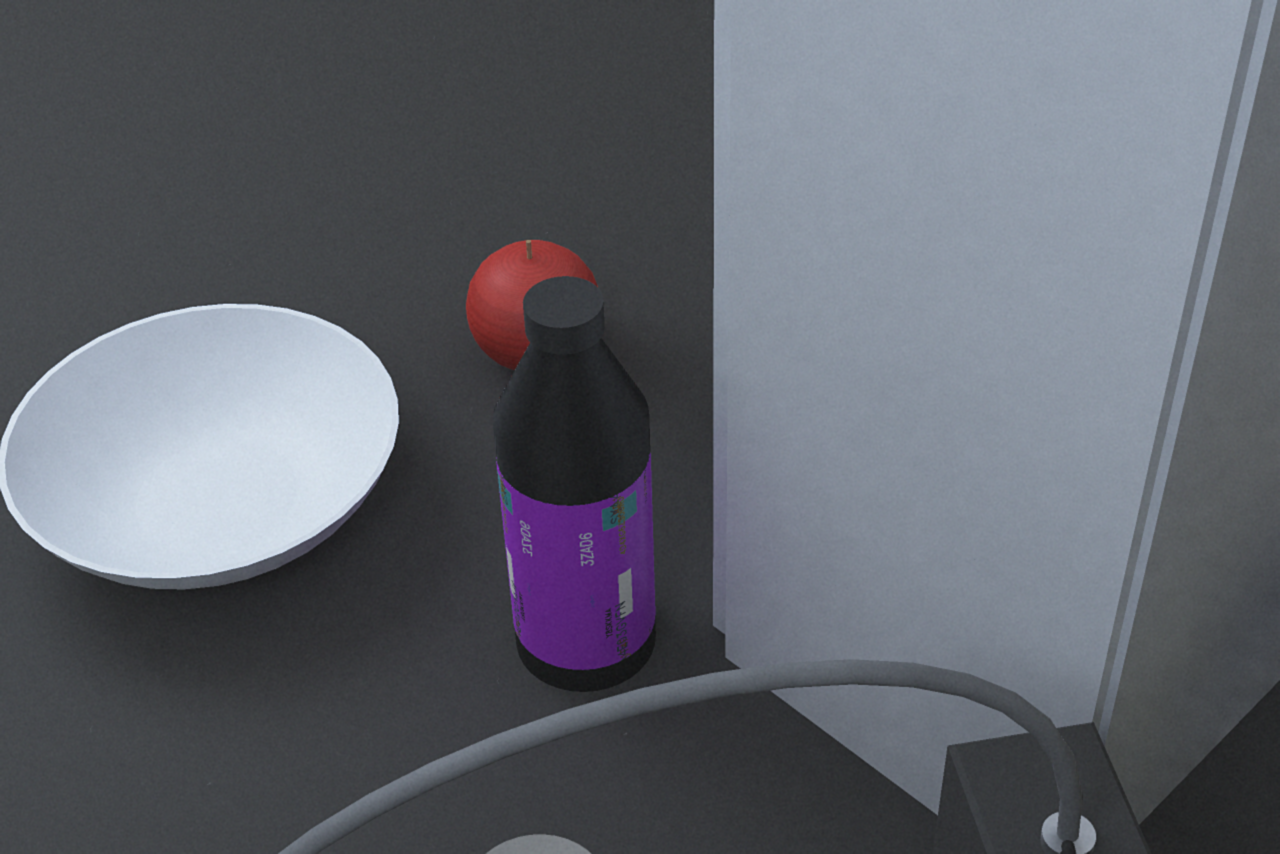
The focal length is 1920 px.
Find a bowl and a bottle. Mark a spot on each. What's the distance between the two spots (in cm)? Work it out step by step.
Bowl: at (199, 445), depth ≈ 93.2 cm
Bottle: at (576, 496), depth ≈ 73.9 cm
Offset in the image plane ≈ 19.1 cm
Depth offset = 93.2 − 73.9 = 19.3 cm
Straight-line distance = √(offset in the image plane² + depth offset²) = √(19.1² + 19.3²) = 27.2 cm
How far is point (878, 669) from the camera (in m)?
0.54
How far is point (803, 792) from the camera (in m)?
0.78
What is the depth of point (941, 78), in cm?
55.9
